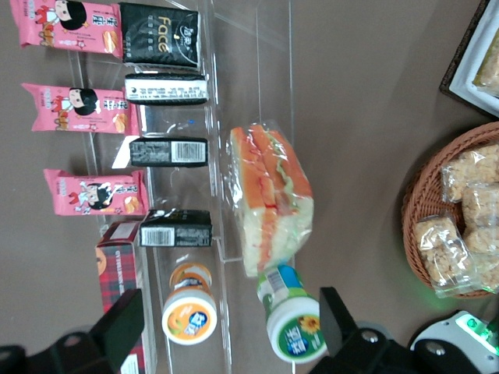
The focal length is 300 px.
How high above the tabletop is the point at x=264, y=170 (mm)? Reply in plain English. Its height is 221 millimetres.
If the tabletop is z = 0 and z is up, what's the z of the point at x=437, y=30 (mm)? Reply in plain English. Its height is 0 millimetres.
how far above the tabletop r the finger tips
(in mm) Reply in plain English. The tips are 301 millimetres up.
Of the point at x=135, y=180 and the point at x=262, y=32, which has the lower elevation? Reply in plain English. It's the point at x=262, y=32.
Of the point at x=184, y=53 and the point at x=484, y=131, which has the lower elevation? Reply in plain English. The point at x=484, y=131 is lower.
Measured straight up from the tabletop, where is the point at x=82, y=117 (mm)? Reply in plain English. Its height is 67 millimetres.
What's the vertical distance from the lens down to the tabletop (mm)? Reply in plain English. The camera is at 439 millimetres.
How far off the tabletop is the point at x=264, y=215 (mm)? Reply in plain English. Its height is 252 millimetres.
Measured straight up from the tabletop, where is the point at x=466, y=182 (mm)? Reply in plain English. It's 50 millimetres up.
